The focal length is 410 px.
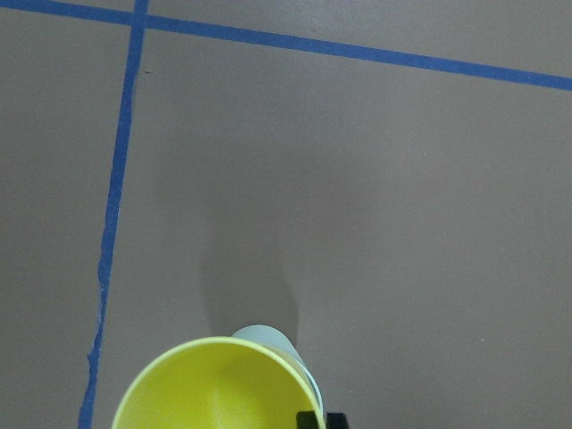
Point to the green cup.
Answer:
(269, 340)

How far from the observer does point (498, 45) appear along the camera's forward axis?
330 mm

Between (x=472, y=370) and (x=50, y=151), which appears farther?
(x=472, y=370)

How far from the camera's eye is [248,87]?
0.318 m

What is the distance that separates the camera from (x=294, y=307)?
32.3cm

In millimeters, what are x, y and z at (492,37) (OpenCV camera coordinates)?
(166, -141, 330)

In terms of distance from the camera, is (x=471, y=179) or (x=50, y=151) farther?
(x=471, y=179)

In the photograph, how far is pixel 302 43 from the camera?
0.321 m

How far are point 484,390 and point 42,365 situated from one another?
348 mm

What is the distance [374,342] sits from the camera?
1.074 ft

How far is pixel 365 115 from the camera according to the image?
32.5cm

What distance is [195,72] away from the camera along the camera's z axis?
316 millimetres

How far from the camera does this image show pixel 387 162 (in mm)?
326

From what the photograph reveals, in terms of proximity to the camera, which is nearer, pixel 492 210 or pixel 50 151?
pixel 50 151

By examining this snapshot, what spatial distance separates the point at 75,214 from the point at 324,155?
195 millimetres

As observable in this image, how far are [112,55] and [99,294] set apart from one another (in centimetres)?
18.1

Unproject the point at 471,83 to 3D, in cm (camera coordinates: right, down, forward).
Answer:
(14.8, -10.4, 33.0)

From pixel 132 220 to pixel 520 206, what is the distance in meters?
0.308
